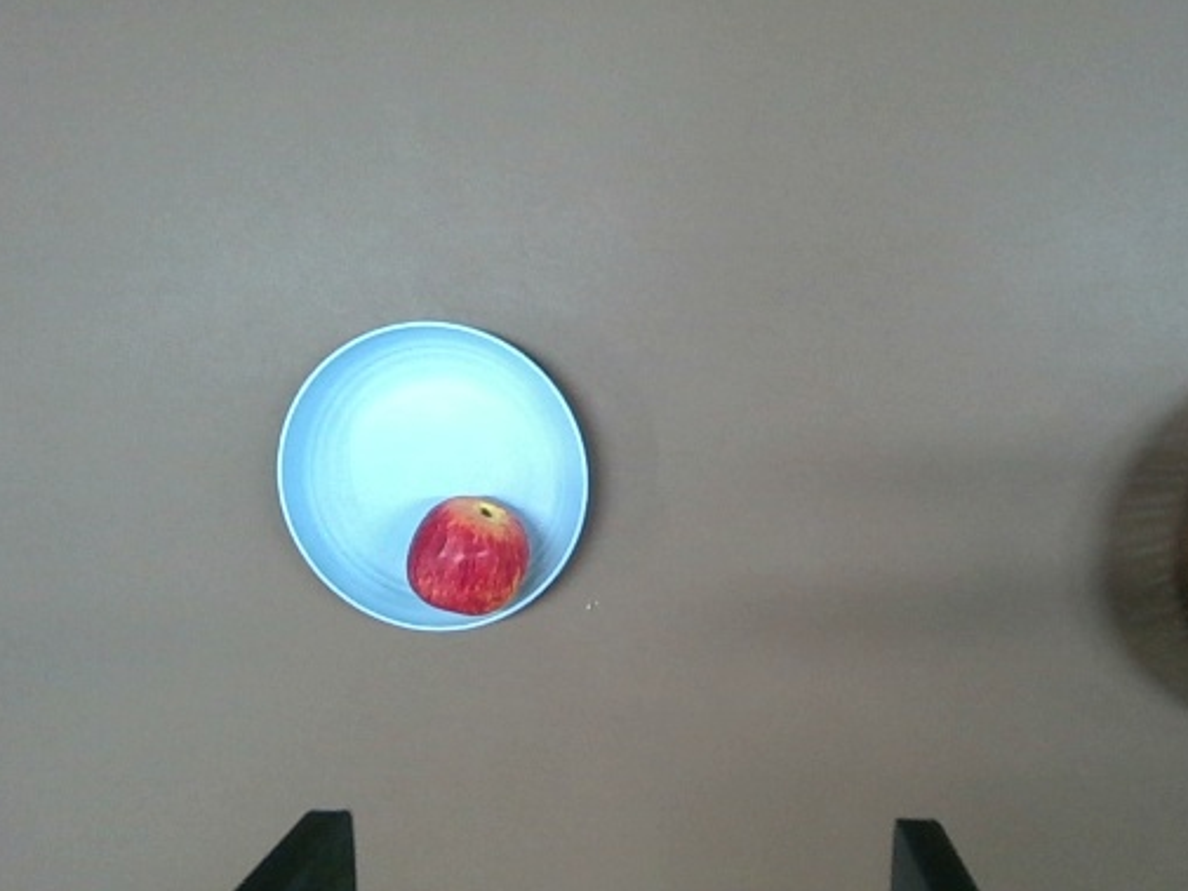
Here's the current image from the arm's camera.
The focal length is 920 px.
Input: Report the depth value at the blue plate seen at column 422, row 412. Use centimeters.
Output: 59.0 centimeters.
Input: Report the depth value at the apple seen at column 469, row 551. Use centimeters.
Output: 54.8 centimeters.
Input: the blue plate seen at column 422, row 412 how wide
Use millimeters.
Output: 197 millimeters.
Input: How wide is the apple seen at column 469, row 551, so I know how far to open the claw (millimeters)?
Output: 72 millimeters.
